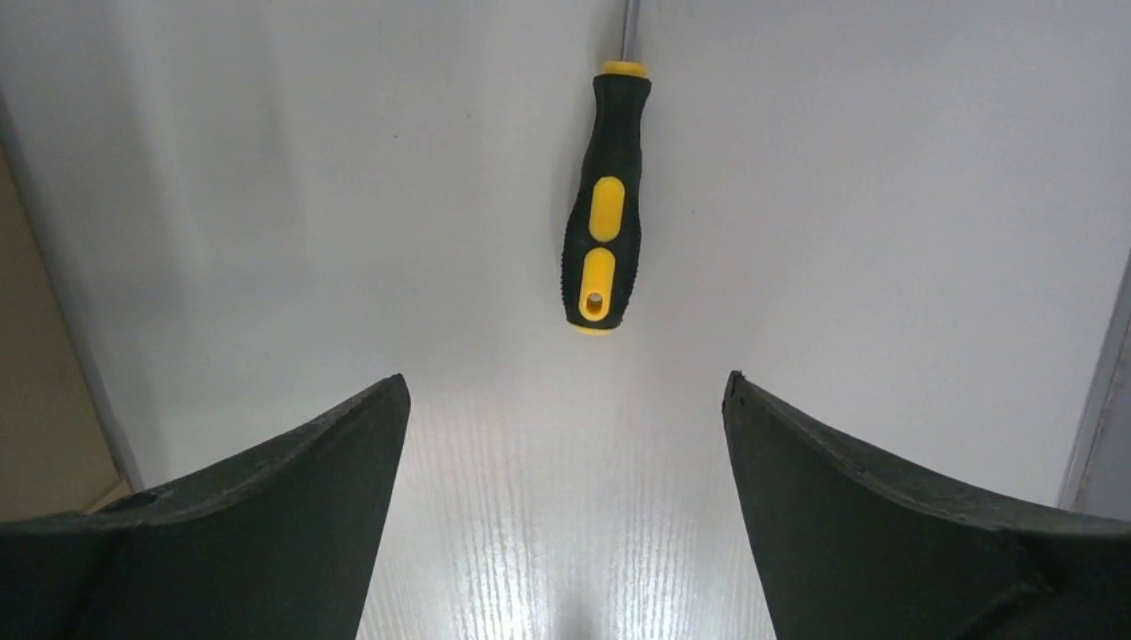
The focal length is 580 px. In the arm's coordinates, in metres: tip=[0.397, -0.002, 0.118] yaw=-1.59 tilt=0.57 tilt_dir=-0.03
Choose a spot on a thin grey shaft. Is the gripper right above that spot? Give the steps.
Thin grey shaft: at (630, 43)
Going straight down, the gripper lands at: (563, 298)
Offset right in the image: about 0.025 m
Offset up in the image: about 0.095 m
Image right, in the arm's axes = (cos(yaw), sin(yaw)) = (cos(-1.59), sin(-1.59)) = (-0.019, -1.000)
Image up, in the arm's axes = (-sin(yaw), cos(yaw)) = (1.000, -0.019)
Move = offset right * image right + offset up * image up = 0.025 * (-0.019, -1.000) + 0.095 * (1.000, -0.019) = (0.095, -0.027) m
Goal = tip + move = (0.397, -0.002) + (0.095, -0.027) = (0.492, -0.029) m
Length of the move = sqrt(0.095^2 + (-0.027)^2) = 0.099 m
Lined up (within 0.02 m)? 0.099 >= 0.02, so no
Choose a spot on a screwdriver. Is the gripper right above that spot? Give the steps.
Screwdriver: at (602, 227)
Going straight down, the gripper lands at: (563, 298)
Offset right in the image: about 0.014 m
Offset up in the image: about 0.028 m
Image right, in the arm's axes = (cos(yaw), sin(yaw)) = (cos(-1.59), sin(-1.59)) = (-0.019, -1.000)
Image up, in the arm's axes = (-sin(yaw), cos(yaw)) = (1.000, -0.019)
Move = offset right * image right + offset up * image up = 0.014 * (-0.019, -1.000) + 0.028 * (1.000, -0.019) = (0.028, -0.015) m
Goal = tip + move = (0.397, -0.002) + (0.028, -0.015) = (0.425, -0.017) m
Length of the move = sqrt(0.028^2 + (-0.015)^2) = 0.032 m
Lined up (within 0.02 m)? 0.032 >= 0.02, so no
